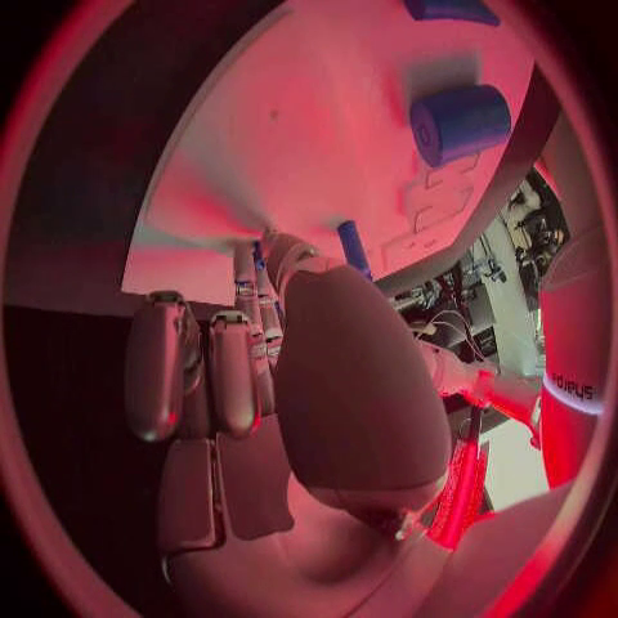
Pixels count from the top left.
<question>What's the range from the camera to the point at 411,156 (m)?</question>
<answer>Roughly 0.093 meters</answer>
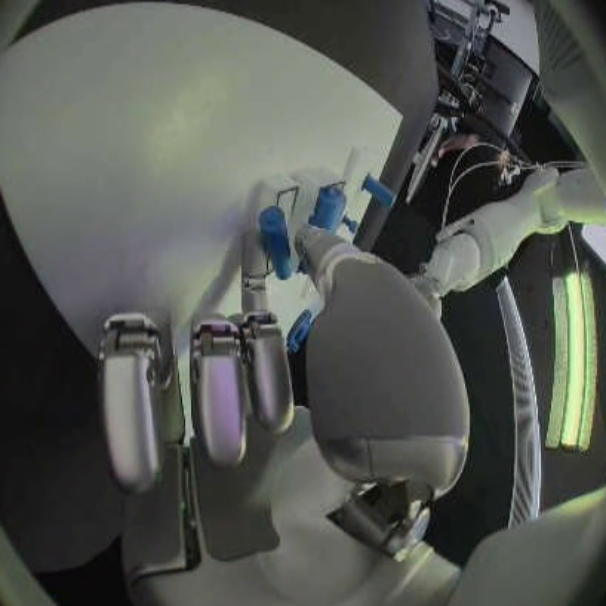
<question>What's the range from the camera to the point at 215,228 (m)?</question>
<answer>Roughly 0.097 meters</answer>
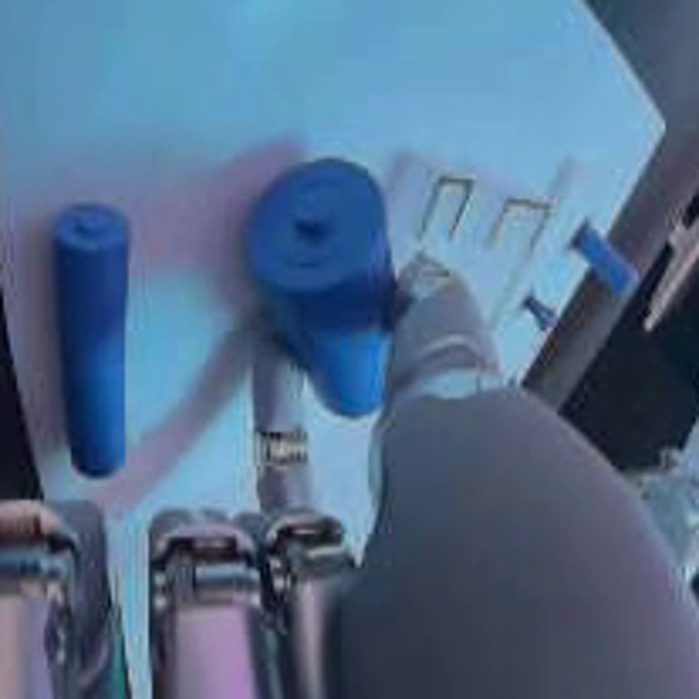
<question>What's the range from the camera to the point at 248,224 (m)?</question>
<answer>Roughly 0.112 meters</answer>
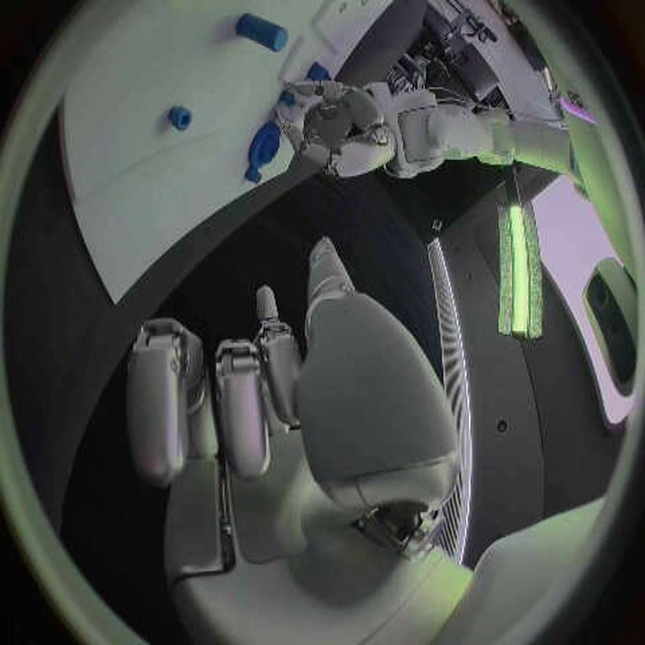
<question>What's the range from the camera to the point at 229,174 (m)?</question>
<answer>Roughly 0.199 meters</answer>
